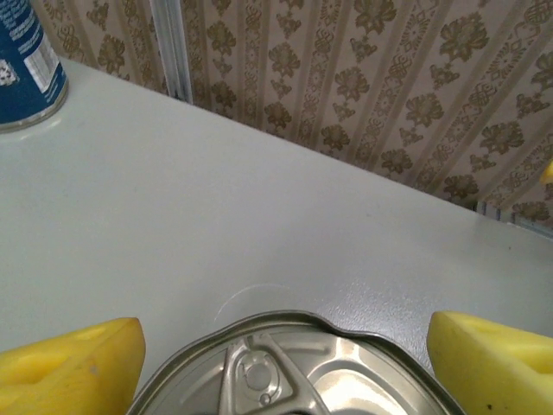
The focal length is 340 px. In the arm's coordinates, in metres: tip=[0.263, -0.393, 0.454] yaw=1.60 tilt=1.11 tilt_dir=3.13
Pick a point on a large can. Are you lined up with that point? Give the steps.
Large can: at (33, 81)
Spot straight below the gripper: (269, 388)
Gap right in the picture ≈ -0.165 m
Gap up in the picture ≈ 0.175 m
Picture right, in the arm's axes = (cos(yaw), sin(yaw)) = (cos(1.60), sin(1.60)) = (-0.029, 1.000)
Picture up, in the arm's axes = (-sin(yaw), cos(yaw)) = (-1.000, -0.029)
Move = gap right * picture right + gap up * picture up = -0.165 * (-0.029, 1.000) + 0.175 * (-1.000, -0.029) = (-0.170, -0.170) m
Target = tip + move = (0.263, -0.393) + (-0.170, -0.170) = (0.093, -0.563) m
Length of the move = sqrt((-0.170)^2 + (-0.170)^2) = 0.240 m
Lined up (within 0.02 m)? 0.240 >= 0.02, so no
